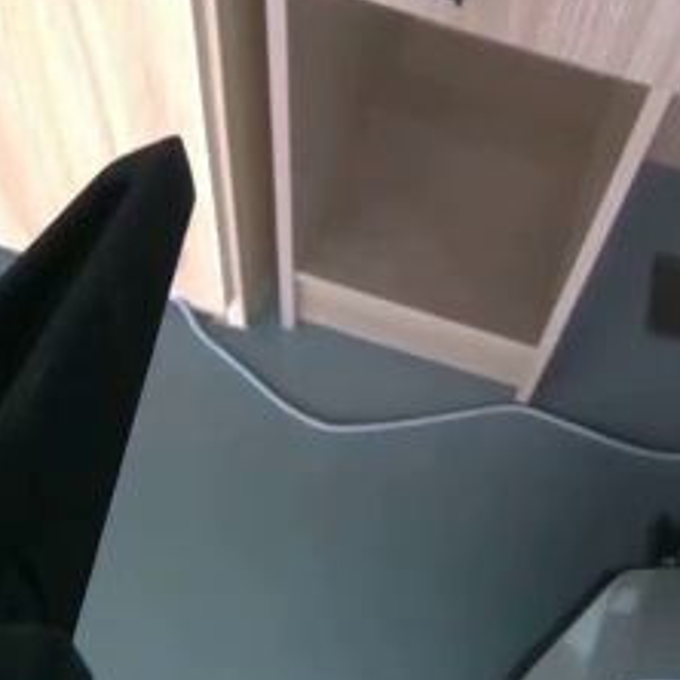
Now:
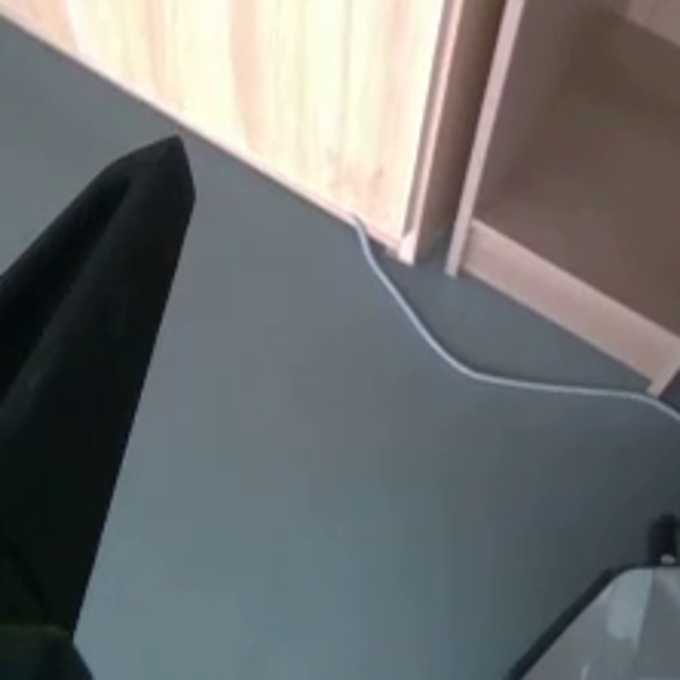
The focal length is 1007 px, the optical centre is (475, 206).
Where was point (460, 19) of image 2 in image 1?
[223, 87]
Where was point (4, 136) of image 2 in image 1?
out of view
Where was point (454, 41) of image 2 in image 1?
[223, 109]
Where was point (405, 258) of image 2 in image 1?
[236, 323]
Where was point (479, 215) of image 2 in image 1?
[301, 268]
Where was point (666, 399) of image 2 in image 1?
[535, 403]
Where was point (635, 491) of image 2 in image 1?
[523, 507]
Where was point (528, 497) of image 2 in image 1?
[416, 543]
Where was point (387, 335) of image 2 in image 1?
[234, 409]
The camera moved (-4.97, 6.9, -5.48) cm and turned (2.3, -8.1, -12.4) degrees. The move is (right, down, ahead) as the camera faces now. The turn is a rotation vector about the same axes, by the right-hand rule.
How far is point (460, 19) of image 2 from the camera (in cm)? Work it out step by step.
Match in image 1: (223, 87)
Lens distortion: small
With the camera's turn undone = (223, 87) rotated by (-2.3, 8.1, 12.4) degrees = (396, 95)
Shift in y = 95 − 19 = 76 px
Pixels from centre = 95 − 206 = -111 px
Depth = (focal length × move down − pixels from centre × move ahead) ÷ shift = (1007 × 6.9 − (-111) × (-5.48)) ÷ 76 = (6948.3 − 608.28) ÷ 76 = 6340.02 ÷ 76 = 83.4 cm
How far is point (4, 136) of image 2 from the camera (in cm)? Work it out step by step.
Match in image 1: out of view, so can't triangulate
Depth ≈ 122.2 cm
